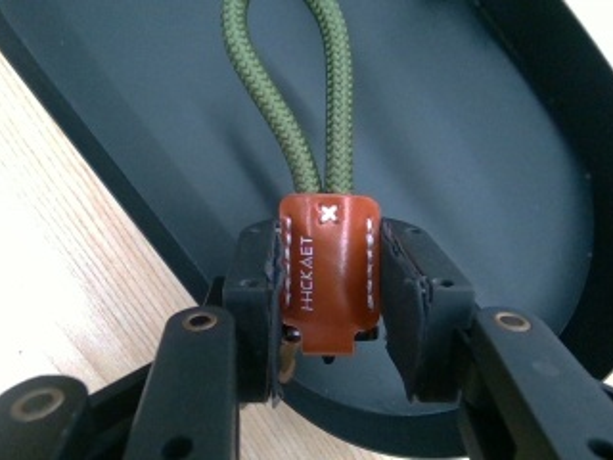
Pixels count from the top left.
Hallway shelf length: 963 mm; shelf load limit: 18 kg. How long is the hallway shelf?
963 mm
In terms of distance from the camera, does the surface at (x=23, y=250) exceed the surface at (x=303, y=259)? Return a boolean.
true
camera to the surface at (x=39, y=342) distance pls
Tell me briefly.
Roughly 14.9 cm.
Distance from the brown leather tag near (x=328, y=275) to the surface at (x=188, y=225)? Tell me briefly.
8.0 cm
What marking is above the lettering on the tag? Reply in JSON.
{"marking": "white X"}
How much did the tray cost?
Can't tell from the photo.
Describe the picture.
A black robotic gripper holds a reddish-brown leather tag with a green cord loop over a dark tray on a light wooden surface.
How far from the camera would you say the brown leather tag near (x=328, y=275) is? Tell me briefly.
It's 9.3 cm away.
